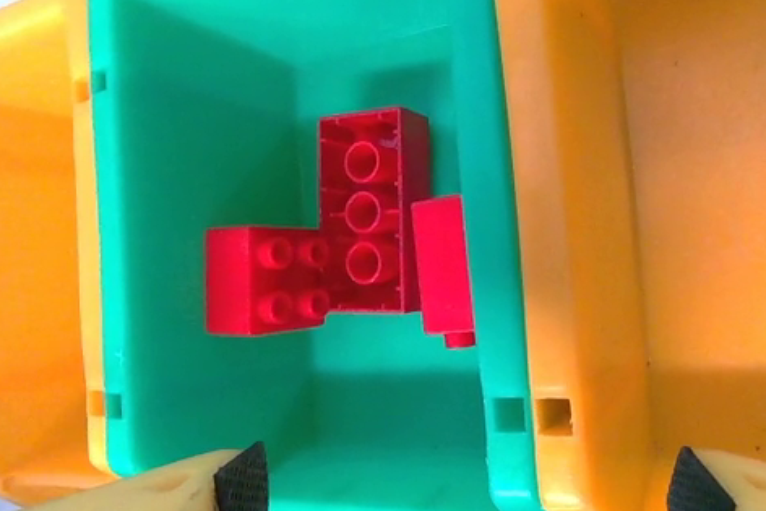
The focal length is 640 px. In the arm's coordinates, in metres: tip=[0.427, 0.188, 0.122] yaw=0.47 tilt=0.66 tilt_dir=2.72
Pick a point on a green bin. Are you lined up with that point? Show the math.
Green bin: pixel (189, 55)
Where the gripper would land if it went straight down: (534, 436)
Gap right in the picture ≈ -0.121 m
Gap up in the picture ≈ 0.098 m
Picture right, in the arm's axes = (cos(yaw), sin(yaw)) = (cos(0.47), sin(0.47)) = (0.892, 0.453)
Picture up, in the arm's axes = (-sin(yaw), cos(yaw)) = (-0.453, 0.892)
Move = gap right · picture right + gap up · picture up = -0.121 · (0.892, 0.453) + 0.098 · (-0.453, 0.892) = (-0.152, 0.033) m
New position = tip + move = (0.427, 0.188) + (-0.152, 0.033) = (0.275, 0.221) m
Distance to move = √((-0.152)² + 0.033²) = 0.156 m
Lined up (within 0.02 m)? 0.156 ≥ 0.02, so no
